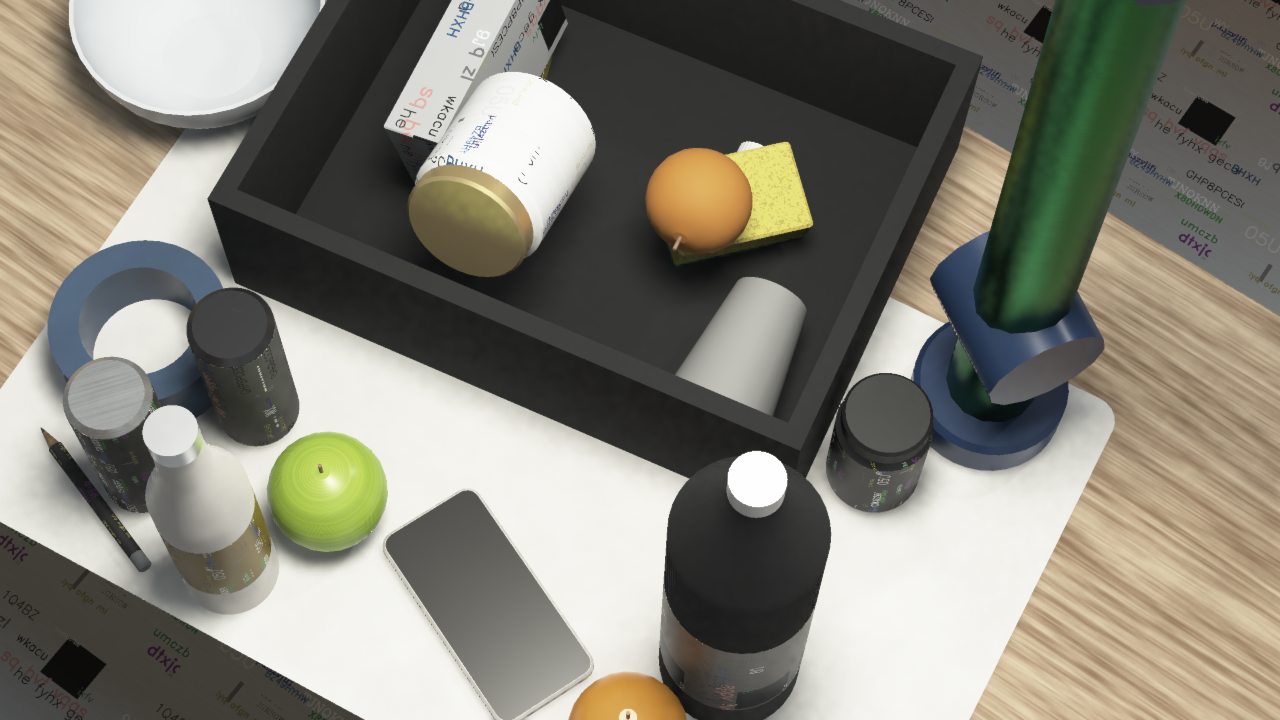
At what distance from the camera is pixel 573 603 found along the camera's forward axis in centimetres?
149.9

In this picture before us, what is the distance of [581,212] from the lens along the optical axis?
1.608 metres

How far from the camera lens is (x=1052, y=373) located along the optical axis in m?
1.426

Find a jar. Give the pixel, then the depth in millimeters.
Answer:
[880,442], 1440 millimeters

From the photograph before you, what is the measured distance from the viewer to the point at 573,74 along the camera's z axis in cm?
165.2

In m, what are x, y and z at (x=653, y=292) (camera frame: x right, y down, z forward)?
(0.009, -0.045, 1.584)

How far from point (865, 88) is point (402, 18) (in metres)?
0.326

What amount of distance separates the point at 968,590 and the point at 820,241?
0.260 metres

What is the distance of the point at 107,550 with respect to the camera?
150.9 centimetres

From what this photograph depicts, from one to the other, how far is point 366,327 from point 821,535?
0.416m

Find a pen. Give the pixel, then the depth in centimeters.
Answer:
(97,503), 151.2 centimeters

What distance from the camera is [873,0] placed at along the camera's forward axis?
2603mm

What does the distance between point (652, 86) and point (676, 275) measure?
0.480 ft

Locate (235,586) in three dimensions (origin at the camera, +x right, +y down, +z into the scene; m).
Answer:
(-0.246, 0.138, 1.449)

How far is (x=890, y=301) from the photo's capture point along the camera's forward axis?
1.587 m

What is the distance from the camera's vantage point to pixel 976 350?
1413 millimetres

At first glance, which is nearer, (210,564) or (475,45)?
(210,564)

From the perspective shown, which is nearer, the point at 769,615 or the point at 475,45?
the point at 769,615

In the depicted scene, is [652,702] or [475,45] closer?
[652,702]
